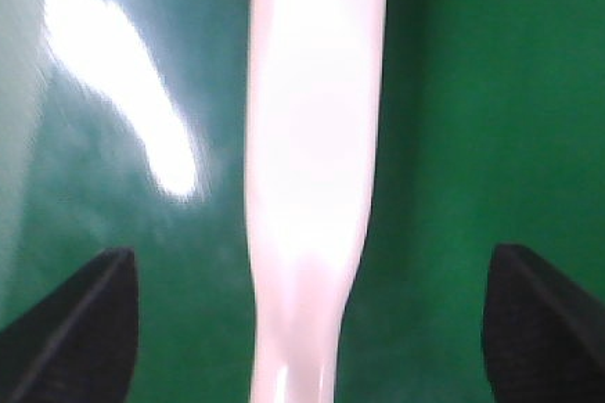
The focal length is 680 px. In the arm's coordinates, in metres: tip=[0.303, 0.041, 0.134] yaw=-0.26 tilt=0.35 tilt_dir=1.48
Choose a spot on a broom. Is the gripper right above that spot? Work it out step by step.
Broom: pixel (312, 135)
Where the gripper would land: (323, 225)
Gap right in the picture: about -0.004 m
Gap up in the picture: about 0.025 m
Picture right, in the arm's axes = (cos(yaw), sin(yaw)) = (cos(-0.26), sin(-0.26)) = (0.966, -0.257)
Picture up, in the arm's axes = (-sin(yaw), cos(yaw)) = (0.257, 0.966)
Move = gap right * picture right + gap up * picture up = -0.004 * (0.966, -0.257) + 0.025 * (0.257, 0.966) = (0.003, 0.025) m
Goal = tip + move = (0.303, 0.041) + (0.003, 0.025) = (0.306, 0.066) m
Length of the move = sqrt(0.003^2 + 0.025^2) = 0.025 m
Lined up (within 0.02 m)? 0.025 >= 0.02, so no
